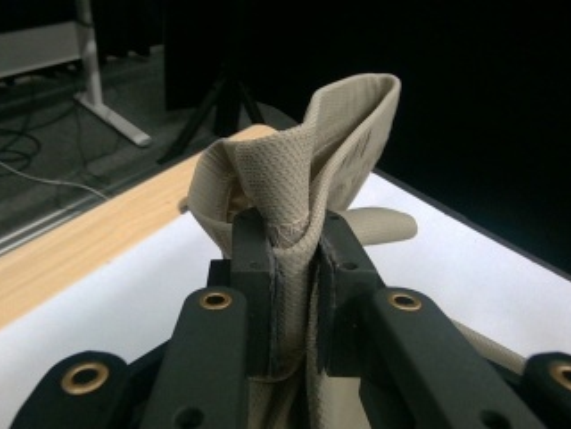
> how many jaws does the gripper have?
two
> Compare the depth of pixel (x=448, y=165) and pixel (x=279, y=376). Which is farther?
Pixel (x=448, y=165), it's more distant.
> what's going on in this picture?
a black robot gripper is pinching a beige woven fabric item above a table with a white surface and a light wood edge, with a dark room behind it.
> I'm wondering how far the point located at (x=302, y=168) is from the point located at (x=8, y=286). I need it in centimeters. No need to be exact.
About 42 centimetres apart.
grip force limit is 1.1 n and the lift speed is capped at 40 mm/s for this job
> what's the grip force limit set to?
1.1 n
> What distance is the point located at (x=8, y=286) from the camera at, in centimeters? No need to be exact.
Looks like 38 centimetres.
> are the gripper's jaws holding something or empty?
holding
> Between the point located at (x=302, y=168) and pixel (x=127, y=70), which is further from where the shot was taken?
It's pixel (x=127, y=70).
